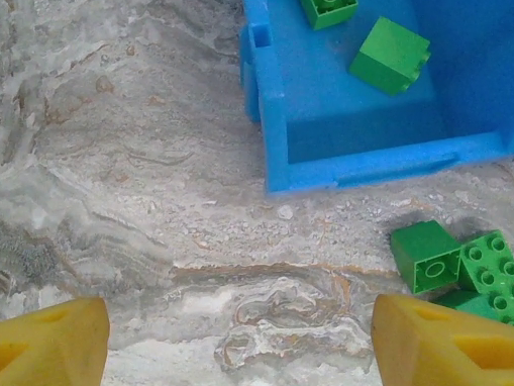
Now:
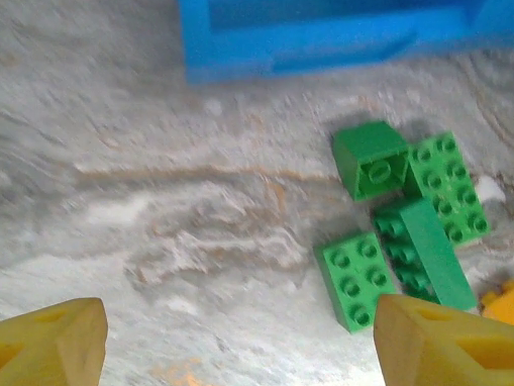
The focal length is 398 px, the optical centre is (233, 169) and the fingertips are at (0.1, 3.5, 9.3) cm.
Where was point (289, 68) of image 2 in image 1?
[350, 182]
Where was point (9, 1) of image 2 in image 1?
[124, 132]
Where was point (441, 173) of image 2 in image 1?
[493, 270]
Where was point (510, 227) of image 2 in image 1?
out of view
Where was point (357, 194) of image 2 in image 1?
[416, 287]
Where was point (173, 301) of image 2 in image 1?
[255, 383]
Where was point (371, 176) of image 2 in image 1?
[426, 272]
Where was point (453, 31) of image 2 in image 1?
[492, 154]
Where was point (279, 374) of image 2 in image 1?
out of view
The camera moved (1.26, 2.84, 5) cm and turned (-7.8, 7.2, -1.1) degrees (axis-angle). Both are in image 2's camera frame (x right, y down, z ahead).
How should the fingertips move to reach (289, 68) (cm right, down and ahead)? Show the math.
In image 1: (350, 182)
Lens distortion: small
With the camera's turn undone = (350, 182) rotated by (7.8, -7.2, 1.1) degrees = (298, 130)
Shift in y = 130 - 68 = 62 px
Pixels from centre = 130 - 169 = -39 px
Depth = (focal length * move down - pixels from centre * move ahead) / shift = (398 * 2.84 - (-39) * 5) / 62 = (1130.32 - (-195)) / 62 = 1325.32 / 62 = 21.4 cm
Right of the camera = (x - centre x) * depth / focal length = (289 - 233) * 21.4 / 398 = 3.0 cm
Down from the camera = (y - centre y) * depth / focal length = (68 - 169) * 21.4 / 398 = -5.4 cm
From the fingertips = (right, down, depth) - fingertips = (3.0, -5.4, 21.4) - (0.1, 3.5, 9.3) = (2.9, -8.9, 12.1) cm
If I closed now, would that point be between the fingertips? no
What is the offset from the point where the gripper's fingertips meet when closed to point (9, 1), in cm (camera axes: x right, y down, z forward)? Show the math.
In image 1: (124, 132)
Lens distortion: small
With the camera's turn undone = (124, 132) rotated by (7.8, -7.2, 1.1) degrees = (66, 71)
Shift in y = 71 - 1 = 70 px
Pixels from centre = 71 - 169 = -98 px
Depth = (focal length * move down - pixels from centre * move ahead) / shift = (398 * 2.84 - (-98) * 5) / 70 = (1130.32 - (-490)) / 70 = 1620.32 / 70 = 23.1 cm
Right of the camera ~ -13.2 cm
Down from the camera ~ -9.9 cm
From the fingertips = (right, down, depth) - fingertips = (-13.2, -9.9, 23.1) - (0.1, 3.5, 9.3) = (-13.3, -13.4, 13.8) cm
If I closed now, would that point be between the fingertips? no
